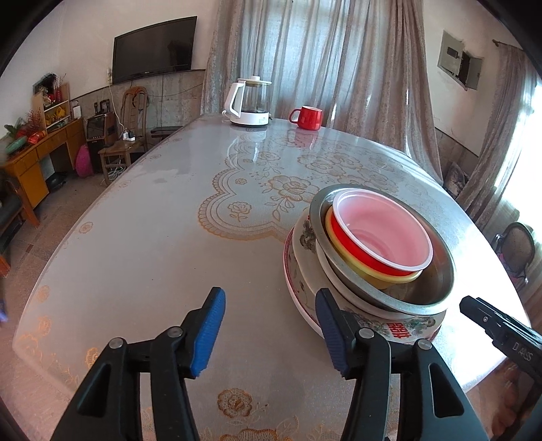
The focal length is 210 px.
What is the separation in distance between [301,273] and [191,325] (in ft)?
0.35

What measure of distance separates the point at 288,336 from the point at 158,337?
0.400 feet

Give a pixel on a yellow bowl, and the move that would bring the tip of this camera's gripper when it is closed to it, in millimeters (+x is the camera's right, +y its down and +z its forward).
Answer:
(403,278), offset (112, 0, 15)

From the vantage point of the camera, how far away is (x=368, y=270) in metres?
0.15

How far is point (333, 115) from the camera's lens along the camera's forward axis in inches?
61.88

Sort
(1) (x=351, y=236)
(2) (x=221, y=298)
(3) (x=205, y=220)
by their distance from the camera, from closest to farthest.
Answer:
(2) (x=221, y=298)
(1) (x=351, y=236)
(3) (x=205, y=220)

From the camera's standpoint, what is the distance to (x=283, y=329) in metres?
0.17

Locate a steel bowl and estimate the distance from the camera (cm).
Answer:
[437,288], 14.8 cm

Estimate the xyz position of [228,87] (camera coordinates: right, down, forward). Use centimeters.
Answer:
(-36.5, -132.9, 147.4)

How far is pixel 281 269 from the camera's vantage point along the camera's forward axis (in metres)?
0.22

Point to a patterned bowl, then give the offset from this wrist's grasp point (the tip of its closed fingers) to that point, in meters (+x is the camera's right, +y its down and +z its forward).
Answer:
(400, 326), offset (0.113, 0.042, 0.011)

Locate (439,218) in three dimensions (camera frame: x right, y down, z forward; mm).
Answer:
(414, -45, 379)

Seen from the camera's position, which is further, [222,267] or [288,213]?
[288,213]

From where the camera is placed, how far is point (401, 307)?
114 mm

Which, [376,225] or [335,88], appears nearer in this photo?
[376,225]

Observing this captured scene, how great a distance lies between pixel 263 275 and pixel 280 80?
6.014ft

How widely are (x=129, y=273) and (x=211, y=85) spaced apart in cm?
189.7

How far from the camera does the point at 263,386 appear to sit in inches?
5.09

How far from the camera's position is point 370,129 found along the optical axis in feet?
5.03

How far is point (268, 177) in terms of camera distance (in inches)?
14.39

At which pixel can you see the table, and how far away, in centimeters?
(142, 237), 22.0 centimeters

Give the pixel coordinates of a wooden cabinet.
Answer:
(30, 159)

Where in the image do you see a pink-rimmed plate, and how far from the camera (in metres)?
[298, 302], 0.159 metres
